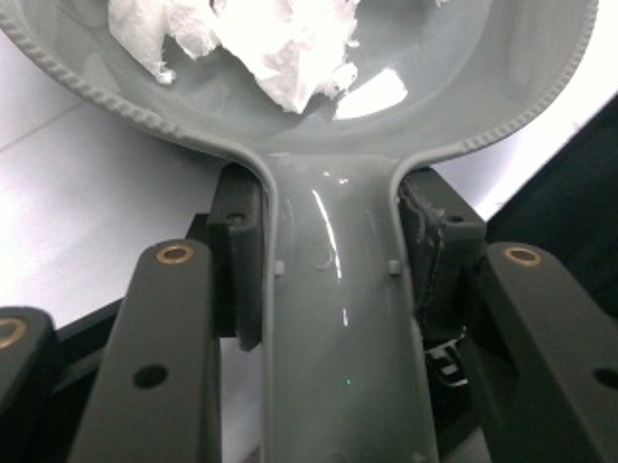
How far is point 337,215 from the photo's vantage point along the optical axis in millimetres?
94

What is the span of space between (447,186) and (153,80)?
79 millimetres

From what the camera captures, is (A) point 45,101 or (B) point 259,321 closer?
(B) point 259,321

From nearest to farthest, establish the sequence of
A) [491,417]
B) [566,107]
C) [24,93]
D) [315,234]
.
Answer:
[491,417] < [315,234] < [24,93] < [566,107]

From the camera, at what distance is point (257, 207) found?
0.085 meters

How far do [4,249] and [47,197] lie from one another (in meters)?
0.016

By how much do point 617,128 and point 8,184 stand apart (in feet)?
1.058

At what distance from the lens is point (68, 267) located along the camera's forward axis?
105 mm

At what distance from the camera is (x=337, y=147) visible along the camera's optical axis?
0.110 m

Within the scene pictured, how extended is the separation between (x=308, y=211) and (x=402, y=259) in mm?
23

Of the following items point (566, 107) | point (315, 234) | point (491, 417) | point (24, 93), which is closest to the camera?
point (491, 417)

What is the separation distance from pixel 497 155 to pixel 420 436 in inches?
4.11

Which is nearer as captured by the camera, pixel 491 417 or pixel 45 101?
pixel 491 417

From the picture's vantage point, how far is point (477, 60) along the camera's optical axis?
0.129 meters

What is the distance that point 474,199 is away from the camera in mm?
140

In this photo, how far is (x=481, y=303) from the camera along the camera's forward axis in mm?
77

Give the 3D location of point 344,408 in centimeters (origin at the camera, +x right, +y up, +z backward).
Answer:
(0.7, -3.4, -8.0)

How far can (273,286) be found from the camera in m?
0.086

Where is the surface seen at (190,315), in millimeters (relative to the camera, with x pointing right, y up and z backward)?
(-17, -12, -60)

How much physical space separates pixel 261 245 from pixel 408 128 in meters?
0.059

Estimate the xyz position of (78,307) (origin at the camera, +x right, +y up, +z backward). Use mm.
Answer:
(-59, -19, -104)

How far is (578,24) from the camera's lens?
0.114 metres

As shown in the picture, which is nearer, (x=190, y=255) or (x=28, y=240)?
(x=190, y=255)
